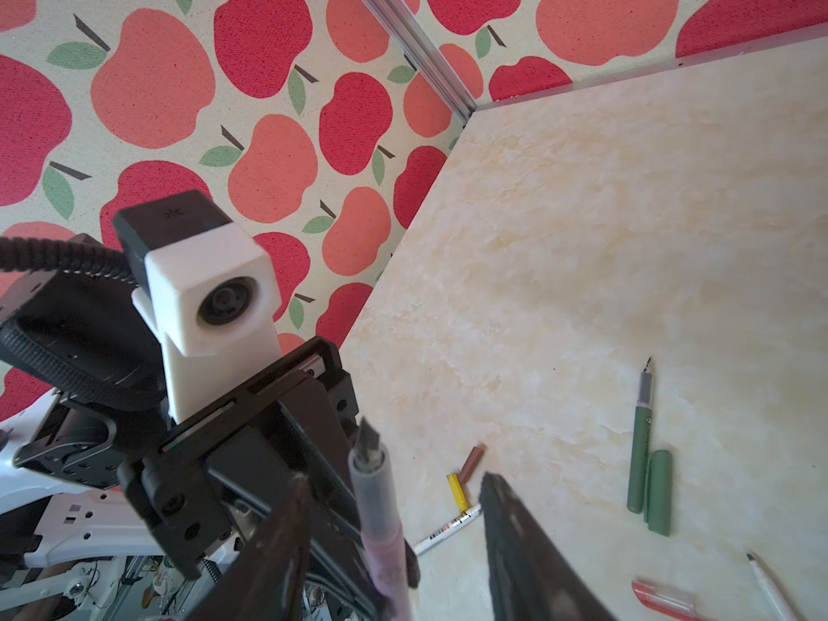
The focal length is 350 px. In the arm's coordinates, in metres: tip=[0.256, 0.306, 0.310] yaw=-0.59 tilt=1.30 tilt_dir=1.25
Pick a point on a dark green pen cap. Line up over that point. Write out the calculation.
Dark green pen cap: at (661, 460)
Going straight down, the gripper lands at: (391, 493)
Gap right in the picture ~ 0.024 m
Gap up in the picture ~ 0.065 m
Picture right, in the arm's axes = (cos(yaw), sin(yaw)) = (cos(-0.59), sin(-0.59)) = (0.831, -0.556)
Picture up, in the arm's axes = (-sin(yaw), cos(yaw)) = (0.556, 0.831)
Move = gap right * picture right + gap up * picture up = 0.024 * (0.831, -0.556) + 0.065 * (0.556, 0.831) = (0.056, 0.041) m
New position = tip + move = (0.256, 0.306) + (0.056, 0.041) = (0.312, 0.347) m
Length of the move = sqrt(0.056**2 + 0.041**2) = 0.069 m
Lined up before the move (within 0.02 m)? 0.069 >= 0.02, so no
